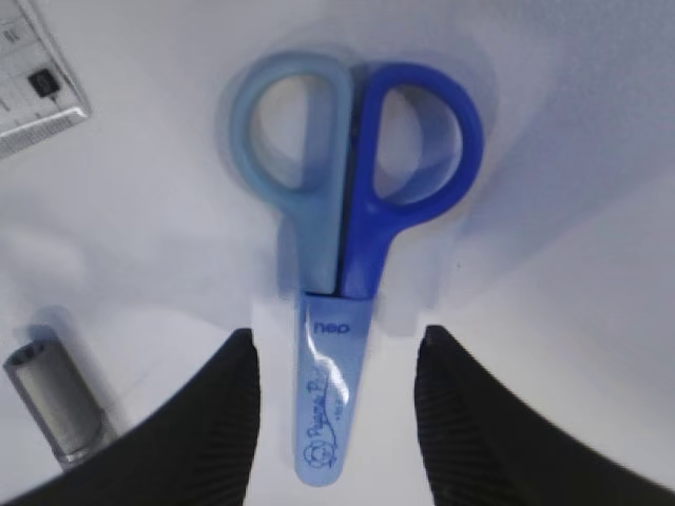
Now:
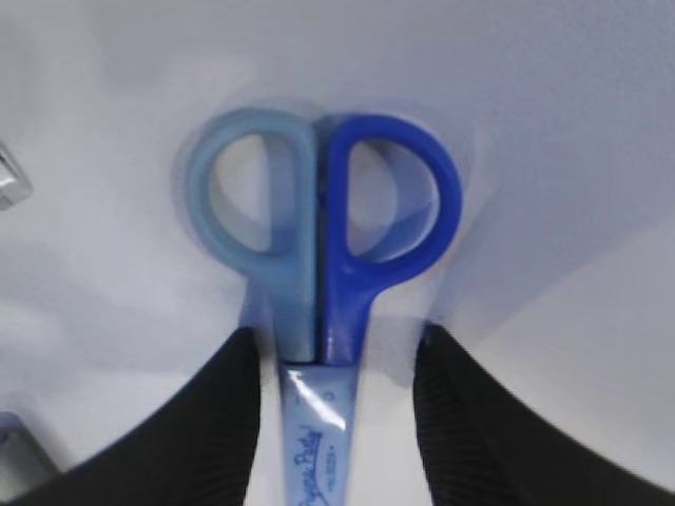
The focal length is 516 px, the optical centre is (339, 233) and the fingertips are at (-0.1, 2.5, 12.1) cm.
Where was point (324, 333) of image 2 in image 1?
[344, 267]
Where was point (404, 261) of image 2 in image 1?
[425, 204]
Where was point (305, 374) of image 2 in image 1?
[324, 306]
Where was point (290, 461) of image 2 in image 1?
[303, 386]
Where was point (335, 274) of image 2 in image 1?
[360, 212]
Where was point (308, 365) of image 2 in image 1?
[328, 297]
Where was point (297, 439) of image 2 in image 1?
[312, 367]
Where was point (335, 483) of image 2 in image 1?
[342, 413]
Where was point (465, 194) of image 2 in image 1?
[486, 145]
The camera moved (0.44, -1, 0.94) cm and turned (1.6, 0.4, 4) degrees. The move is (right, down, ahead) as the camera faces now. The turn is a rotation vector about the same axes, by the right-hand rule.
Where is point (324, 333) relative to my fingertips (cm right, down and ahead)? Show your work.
Match in image 1: (344, 267)
Lens distortion: small
With the camera's turn undone = (344, 267) rotated by (-1.6, -0.4, -4) degrees = (343, 281)
Shift in y = 281 - 333 = -52 px
Pixels from centre = 281 - 233 = 48 px
Depth = (focal length · move down - pixels from centre · move ahead) / shift = (516 · (-1) - 48 · 0.94) / (-52) = (-516 - 45.12) / (-52) = -561.12 / (-52) = 10.8 cm
Right of the camera = (x - centre x) · depth / focal length = (324 - 339) · 10.8 / 516 = -0.3 cm
Down from the camera = (y - centre y) · depth / focal length = (333 - 233) · 10.8 / 516 = 2.1 cm
Offset = (right, down, depth) - fingertips = (-0.3, 2.1, 10.8) - (-0.1, 2.5, 12.1) = (-0.2, -0.4, -1.3) cm
If I closed now, would that point be between the fingertips? yes
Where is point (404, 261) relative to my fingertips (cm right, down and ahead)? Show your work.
Match in image 1: (425, 204)
Lens distortion: small
With the camera's turn undone = (425, 204) rotated by (-1.6, -0.4, -4) degrees = (419, 213)
Shift in y = 213 - 261 = -48 px
Pixels from centre = 213 - 233 = -20 px
Depth = (focal length · move down - pixels from centre · move ahead) / shift = (516 · (-1) - (-20) · 0.94) / (-48) = (-516 - (-18.8)) / (-48) = -497.2 / (-48) = 10.4 cm
Right of the camera = (x - centre x) · depth / focal length = (404 - 339) · 10.4 / 516 = 1.3 cm
Down from the camera = (y - centre y) · depth / focal length = (261 - 233) · 10.4 / 516 = 0.6 cm
Offset = (right, down, depth) - fingertips = (1.3, 0.6, 10.4) - (-0.1, 2.5, 12.1) = (1.4, -1.9, -1.7) cm
If I closed now, would that point be between the fingertips? no
